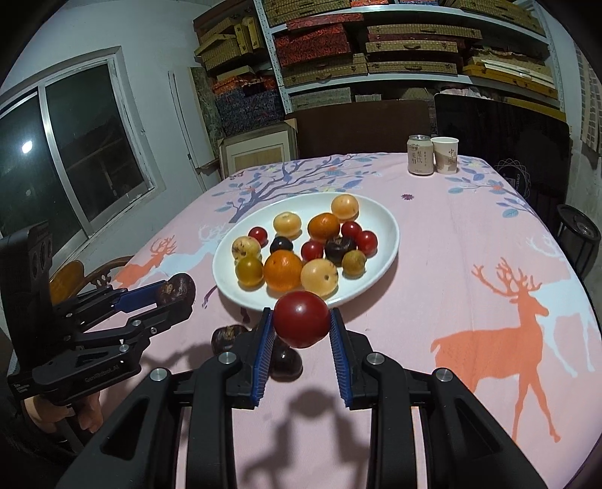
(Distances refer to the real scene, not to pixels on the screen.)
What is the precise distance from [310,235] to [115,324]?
1.183ft

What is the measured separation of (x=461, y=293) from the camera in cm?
21.1

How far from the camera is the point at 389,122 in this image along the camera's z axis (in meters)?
1.158

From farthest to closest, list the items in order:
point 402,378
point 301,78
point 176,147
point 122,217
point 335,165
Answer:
point 176,147 → point 301,78 → point 122,217 → point 335,165 → point 402,378

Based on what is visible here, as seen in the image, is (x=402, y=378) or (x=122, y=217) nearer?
(x=402, y=378)

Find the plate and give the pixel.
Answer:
(380, 259)

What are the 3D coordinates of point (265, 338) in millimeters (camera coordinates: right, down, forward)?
(-15, 40, 93)

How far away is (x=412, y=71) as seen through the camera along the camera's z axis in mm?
926

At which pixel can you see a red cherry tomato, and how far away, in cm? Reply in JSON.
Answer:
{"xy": [301, 318], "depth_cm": 10.6}

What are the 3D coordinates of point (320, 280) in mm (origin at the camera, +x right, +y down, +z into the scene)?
(20, 38, 240)

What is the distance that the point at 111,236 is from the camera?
3.374 feet

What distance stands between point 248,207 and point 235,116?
146.3 cm

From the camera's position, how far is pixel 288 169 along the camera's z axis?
69.5cm

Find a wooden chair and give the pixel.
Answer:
[71,278]

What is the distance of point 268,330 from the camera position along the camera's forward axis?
0.100m

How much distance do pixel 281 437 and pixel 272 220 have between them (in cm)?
33.6

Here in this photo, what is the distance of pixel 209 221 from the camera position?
0.504 m

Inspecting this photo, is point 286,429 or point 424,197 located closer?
point 286,429

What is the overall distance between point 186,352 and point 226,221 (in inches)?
12.39

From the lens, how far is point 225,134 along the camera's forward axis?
67.42 inches
